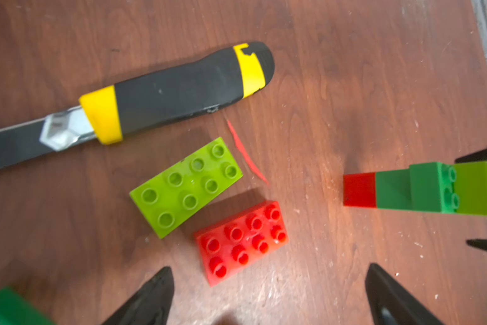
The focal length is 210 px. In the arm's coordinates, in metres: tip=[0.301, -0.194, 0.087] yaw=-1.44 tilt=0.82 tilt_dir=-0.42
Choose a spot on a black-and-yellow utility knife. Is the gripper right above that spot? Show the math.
Black-and-yellow utility knife: pixel (181, 92)
Spot straight below the gripper: (234, 247)
Gap right in the picture: about -0.040 m
Gap up in the picture: about 0.096 m
Picture right, in the arm's axes = (cos(yaw), sin(yaw)) = (cos(-1.44), sin(-1.44)) = (0.130, -0.991)
Picture up, in the arm's axes = (-sin(yaw), cos(yaw)) = (0.991, 0.130)
Move = gap right * picture right + gap up * picture up = -0.040 * (0.130, -0.991) + 0.096 * (0.991, 0.130) = (0.090, 0.052) m
New position = tip + move = (0.301, -0.194) + (0.090, 0.052) = (0.391, -0.142) m
Distance to move = sqrt(0.090^2 + 0.052^2) = 0.104 m
Lined up (within 0.02 m)? 0.104 >= 0.02, so no
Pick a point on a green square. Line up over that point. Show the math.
Green square: pixel (173, 196)
Spot straight below the gripper: (234, 247)
Gap right in the picture: about -0.040 m
Gap up in the picture: about 0.032 m
Picture right, in the arm's axes = (cos(yaw), sin(yaw)) = (cos(-1.44), sin(-1.44)) = (0.130, -0.991)
Picture up, in the arm's axes = (-sin(yaw), cos(yaw)) = (0.991, 0.130)
Move = gap right * picture right + gap up * picture up = -0.040 * (0.130, -0.991) + 0.032 * (0.991, 0.130) = (0.027, 0.044) m
New position = tip + move = (0.301, -0.194) + (0.027, 0.044) = (0.328, -0.150) m
Distance to move = sqrt(0.027^2 + 0.044^2) = 0.052 m
Lined up already (within 0.02 m)? 0.052 >= 0.02, so no
